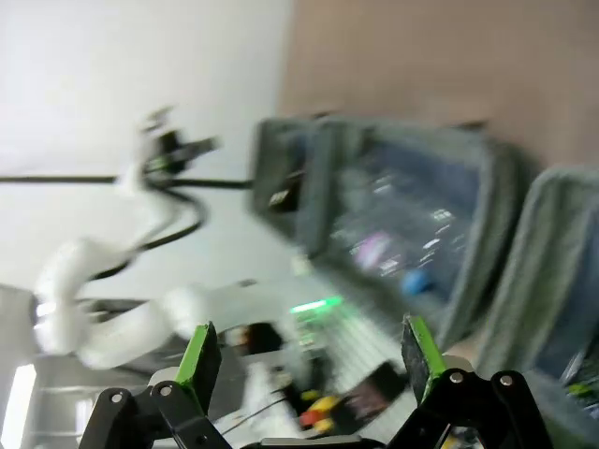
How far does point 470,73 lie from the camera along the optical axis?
1.122ft

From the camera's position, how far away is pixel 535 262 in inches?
9.06

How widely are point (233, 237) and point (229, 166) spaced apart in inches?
12.78

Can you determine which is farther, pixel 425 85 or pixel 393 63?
pixel 393 63

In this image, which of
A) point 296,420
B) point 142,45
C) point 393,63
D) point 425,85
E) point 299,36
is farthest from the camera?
point 142,45

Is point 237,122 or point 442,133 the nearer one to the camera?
point 442,133

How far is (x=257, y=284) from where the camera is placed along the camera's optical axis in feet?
2.793

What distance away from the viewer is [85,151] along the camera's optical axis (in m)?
1.016

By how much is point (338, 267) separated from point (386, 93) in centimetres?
28.0

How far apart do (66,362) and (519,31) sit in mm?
3829

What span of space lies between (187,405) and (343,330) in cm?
76.5

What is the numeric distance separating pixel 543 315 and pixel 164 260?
4.531 feet

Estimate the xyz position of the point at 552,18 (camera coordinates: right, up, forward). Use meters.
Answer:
(0.260, 0.219, 0.227)

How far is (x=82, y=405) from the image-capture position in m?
2.267

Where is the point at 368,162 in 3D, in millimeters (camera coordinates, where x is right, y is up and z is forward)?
(104, 106, 506)

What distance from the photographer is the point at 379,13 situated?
0.483m

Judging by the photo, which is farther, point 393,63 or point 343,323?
point 343,323

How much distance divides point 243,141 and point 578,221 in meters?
1.135

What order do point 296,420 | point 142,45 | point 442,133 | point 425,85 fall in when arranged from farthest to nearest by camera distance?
point 142,45 > point 296,420 > point 425,85 > point 442,133

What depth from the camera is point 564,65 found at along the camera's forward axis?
0.230m

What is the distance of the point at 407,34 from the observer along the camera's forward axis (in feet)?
1.414

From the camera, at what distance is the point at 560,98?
24.3 cm

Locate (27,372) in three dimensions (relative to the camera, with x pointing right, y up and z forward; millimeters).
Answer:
(-2538, -1318, 2226)
